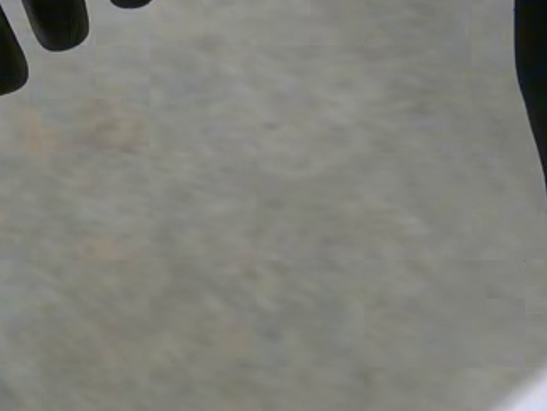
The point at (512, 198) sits 22.7 inches from the camera.
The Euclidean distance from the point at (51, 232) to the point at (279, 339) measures 8.3 inches.
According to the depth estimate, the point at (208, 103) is 21.8 inches from the camera.
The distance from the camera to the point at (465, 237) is 22.5 inches.
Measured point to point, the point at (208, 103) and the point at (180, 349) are 8.2 inches apart.
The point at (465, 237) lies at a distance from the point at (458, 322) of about 2.9 inches.
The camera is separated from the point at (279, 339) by 21.9 inches.
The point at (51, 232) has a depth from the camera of 21.2 inches.
